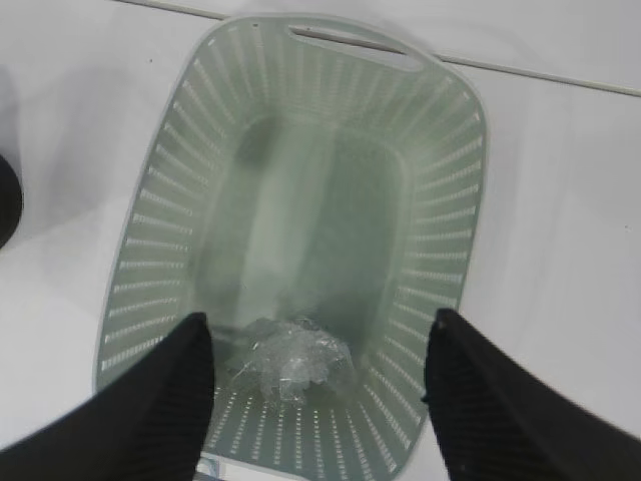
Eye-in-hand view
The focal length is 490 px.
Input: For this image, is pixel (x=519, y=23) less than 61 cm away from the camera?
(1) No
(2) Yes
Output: (2) Yes
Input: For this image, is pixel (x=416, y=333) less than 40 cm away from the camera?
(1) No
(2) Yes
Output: (2) Yes
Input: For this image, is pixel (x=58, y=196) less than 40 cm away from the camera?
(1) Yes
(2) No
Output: (1) Yes
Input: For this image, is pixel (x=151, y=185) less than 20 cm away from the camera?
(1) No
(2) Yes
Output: (1) No
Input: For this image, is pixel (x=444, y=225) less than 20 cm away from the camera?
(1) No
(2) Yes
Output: (1) No
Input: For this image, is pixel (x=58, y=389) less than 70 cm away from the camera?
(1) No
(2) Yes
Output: (2) Yes
